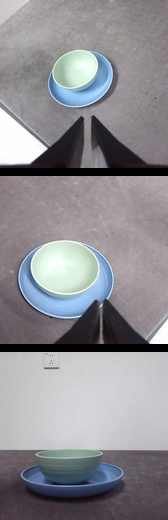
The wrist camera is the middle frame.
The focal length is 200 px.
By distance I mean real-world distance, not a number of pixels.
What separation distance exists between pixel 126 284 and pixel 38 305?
0.201 meters

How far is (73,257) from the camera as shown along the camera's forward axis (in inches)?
19.11

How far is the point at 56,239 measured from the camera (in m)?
0.540

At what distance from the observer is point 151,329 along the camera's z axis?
41.8 centimetres

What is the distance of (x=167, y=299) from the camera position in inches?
18.50

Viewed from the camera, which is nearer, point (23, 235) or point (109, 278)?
point (109, 278)

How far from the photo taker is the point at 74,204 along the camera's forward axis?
0.646 meters

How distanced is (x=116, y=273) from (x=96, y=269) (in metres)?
0.070

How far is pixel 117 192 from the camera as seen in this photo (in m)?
0.733

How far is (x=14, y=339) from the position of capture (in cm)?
37.4

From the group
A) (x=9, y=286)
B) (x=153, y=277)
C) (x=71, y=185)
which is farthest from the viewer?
(x=71, y=185)

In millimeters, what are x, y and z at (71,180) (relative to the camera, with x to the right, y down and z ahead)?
(-44, -281, 731)

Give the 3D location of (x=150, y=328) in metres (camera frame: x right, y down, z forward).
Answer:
(0.138, 0.143, 0.419)

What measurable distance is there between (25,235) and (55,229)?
79mm

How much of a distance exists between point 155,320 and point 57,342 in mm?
401

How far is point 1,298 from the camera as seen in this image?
1.375ft

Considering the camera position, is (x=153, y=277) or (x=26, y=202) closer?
(x=153, y=277)

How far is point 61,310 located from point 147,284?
0.215 m

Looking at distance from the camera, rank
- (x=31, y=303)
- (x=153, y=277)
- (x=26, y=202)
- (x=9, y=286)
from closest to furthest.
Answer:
(x=31, y=303)
(x=9, y=286)
(x=153, y=277)
(x=26, y=202)

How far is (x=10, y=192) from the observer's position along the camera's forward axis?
0.635 m

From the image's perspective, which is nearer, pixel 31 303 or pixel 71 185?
pixel 31 303

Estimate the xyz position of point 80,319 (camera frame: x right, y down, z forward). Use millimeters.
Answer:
(-2, 28, 97)

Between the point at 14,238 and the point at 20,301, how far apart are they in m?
0.175
